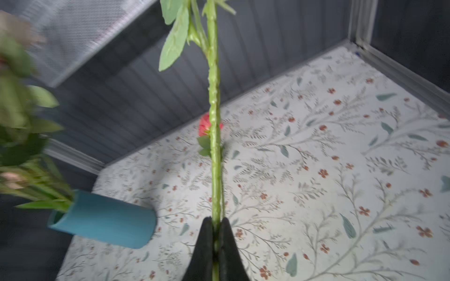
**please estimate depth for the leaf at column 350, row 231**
Estimated at 25.6 cm.

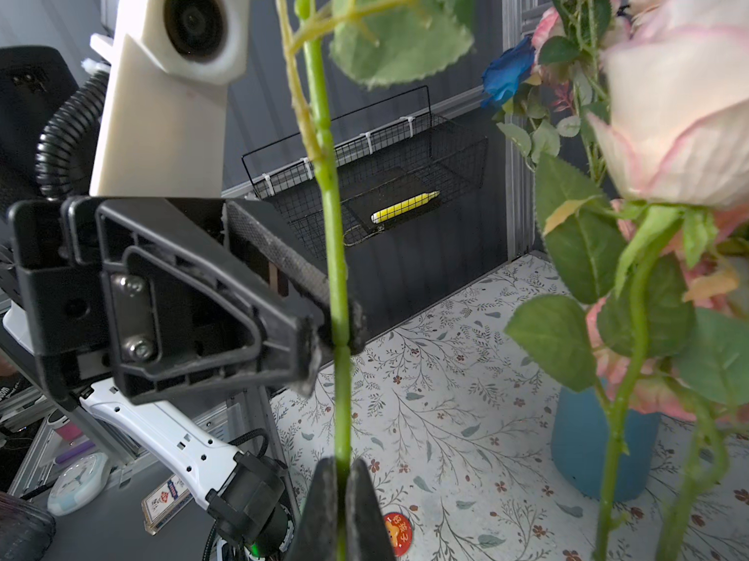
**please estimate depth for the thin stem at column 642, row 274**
Estimated at 12.4 cm.

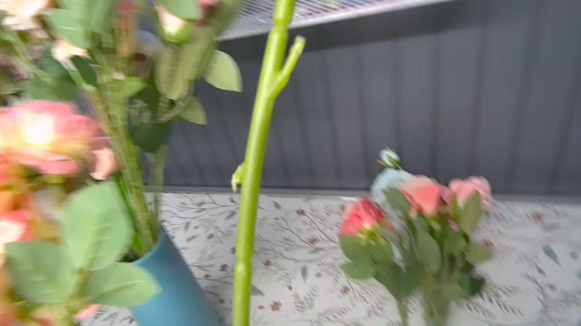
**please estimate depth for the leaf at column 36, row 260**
Estimated at 17.9 cm.

